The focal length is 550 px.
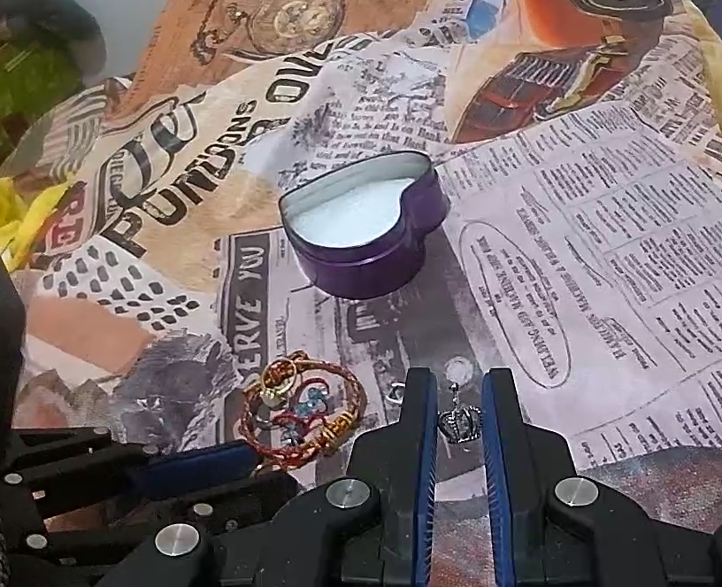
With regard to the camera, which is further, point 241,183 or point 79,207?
point 79,207

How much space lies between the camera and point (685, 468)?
170 mm

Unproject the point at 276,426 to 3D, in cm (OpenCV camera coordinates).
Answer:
(-4.0, 6.2, 24.9)

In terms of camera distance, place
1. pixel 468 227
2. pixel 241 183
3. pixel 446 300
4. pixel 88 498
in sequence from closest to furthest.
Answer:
1. pixel 88 498
2. pixel 446 300
3. pixel 468 227
4. pixel 241 183

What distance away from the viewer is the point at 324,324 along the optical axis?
0.293 metres

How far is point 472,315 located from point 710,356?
0.115 m

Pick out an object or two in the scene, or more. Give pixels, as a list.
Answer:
- small silver crown ring (460, 422)

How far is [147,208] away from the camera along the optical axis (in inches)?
14.23

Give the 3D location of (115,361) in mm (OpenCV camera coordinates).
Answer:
(-131, 37, 268)

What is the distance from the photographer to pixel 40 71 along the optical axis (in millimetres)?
1471

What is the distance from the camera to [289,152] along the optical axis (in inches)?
15.87

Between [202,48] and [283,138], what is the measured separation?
37.3 cm

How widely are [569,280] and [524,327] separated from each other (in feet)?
0.126

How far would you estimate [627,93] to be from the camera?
369 mm

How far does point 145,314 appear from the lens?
0.303 m

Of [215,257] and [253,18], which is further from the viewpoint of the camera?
[253,18]

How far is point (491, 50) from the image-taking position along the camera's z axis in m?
0.446

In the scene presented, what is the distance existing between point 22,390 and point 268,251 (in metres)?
0.190
